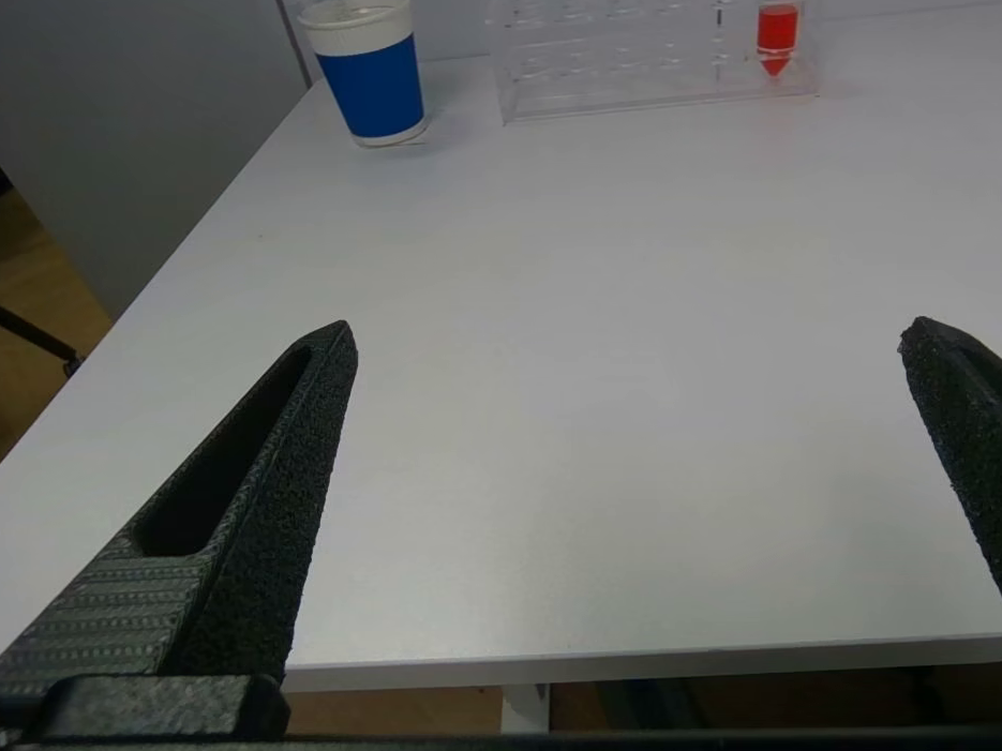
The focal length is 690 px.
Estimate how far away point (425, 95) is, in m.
0.593
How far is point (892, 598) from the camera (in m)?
0.216
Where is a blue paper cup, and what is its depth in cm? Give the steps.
Pixel: (357, 26)
Endpoints: (325, 76), (416, 63)
Size in the image = √((416 - 325)² + (76 - 63)²) = 92 px
True size ≈ 6.4 cm
Distance from the camera = focal length × true size / size in the image = 690 × 6.4 / 92 = 48.0 cm
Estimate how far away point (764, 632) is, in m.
0.213
